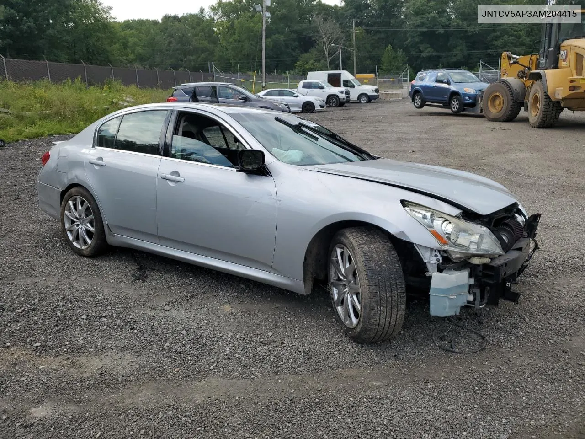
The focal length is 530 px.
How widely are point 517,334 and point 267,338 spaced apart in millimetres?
1715

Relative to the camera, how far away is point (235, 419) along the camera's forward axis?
277cm

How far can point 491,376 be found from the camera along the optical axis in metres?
3.12

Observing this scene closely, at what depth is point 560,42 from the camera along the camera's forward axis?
1419 centimetres

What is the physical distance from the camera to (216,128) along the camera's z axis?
4.48 meters

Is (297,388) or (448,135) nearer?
(297,388)

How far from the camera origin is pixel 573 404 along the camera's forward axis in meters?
2.84

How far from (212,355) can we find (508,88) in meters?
15.9

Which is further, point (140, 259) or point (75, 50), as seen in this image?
point (75, 50)

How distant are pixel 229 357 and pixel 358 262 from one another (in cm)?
102

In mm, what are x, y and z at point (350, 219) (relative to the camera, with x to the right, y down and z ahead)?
(375, -1, 3396)

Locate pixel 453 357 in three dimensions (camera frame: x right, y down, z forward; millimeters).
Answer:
(1014, 872, 3330)

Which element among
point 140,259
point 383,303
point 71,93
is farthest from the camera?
point 71,93

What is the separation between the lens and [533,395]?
9.59 feet

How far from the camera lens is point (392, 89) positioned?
2130 inches

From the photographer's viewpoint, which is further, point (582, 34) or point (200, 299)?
point (582, 34)

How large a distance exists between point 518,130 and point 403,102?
22.4 metres

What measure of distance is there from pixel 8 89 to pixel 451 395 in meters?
20.0

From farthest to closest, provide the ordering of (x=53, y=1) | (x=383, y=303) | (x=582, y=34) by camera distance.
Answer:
(x=53, y=1)
(x=582, y=34)
(x=383, y=303)

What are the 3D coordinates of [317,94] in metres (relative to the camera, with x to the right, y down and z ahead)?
(1.56, -7.70, 32.53)

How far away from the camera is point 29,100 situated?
17.9 meters

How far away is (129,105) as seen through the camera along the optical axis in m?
22.1

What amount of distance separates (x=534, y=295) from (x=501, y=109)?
14.5 meters
